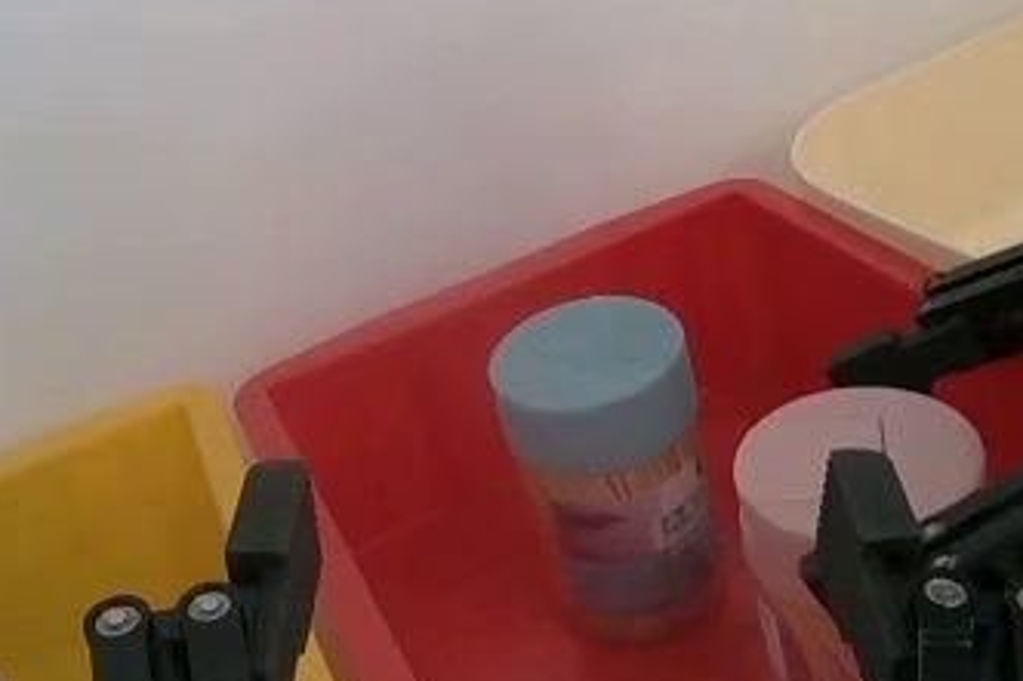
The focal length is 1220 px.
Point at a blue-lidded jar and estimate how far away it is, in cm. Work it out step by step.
Location: (593, 374)
Edge pixels: (573, 302), (656, 633)
Apparent span = sqrt((656 - 573)^2 + (633 - 302)^2) = 341 px
Physical span ≈ 9.2 cm
Depth = focal length * physical span / apparent span = 1220 * 9.2 / 341 = 32.9 cm
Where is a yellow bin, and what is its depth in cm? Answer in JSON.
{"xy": [115, 503], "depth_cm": 35.9}
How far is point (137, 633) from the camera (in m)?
0.146
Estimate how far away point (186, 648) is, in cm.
14.8
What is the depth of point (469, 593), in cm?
36.5
